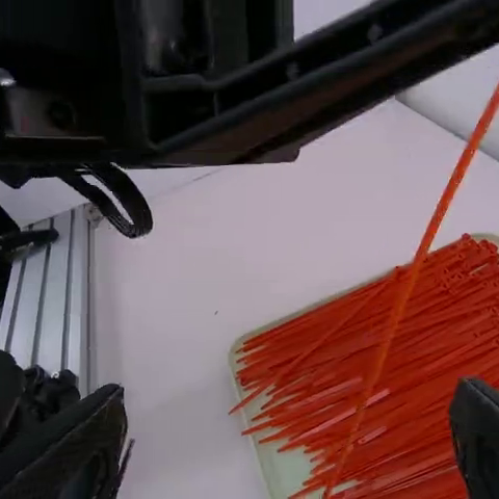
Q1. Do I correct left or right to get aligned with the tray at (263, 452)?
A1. left

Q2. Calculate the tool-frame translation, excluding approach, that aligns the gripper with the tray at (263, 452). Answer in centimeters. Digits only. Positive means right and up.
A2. [-2.6, -27.8]

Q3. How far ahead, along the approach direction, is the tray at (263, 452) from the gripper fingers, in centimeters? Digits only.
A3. 20.4

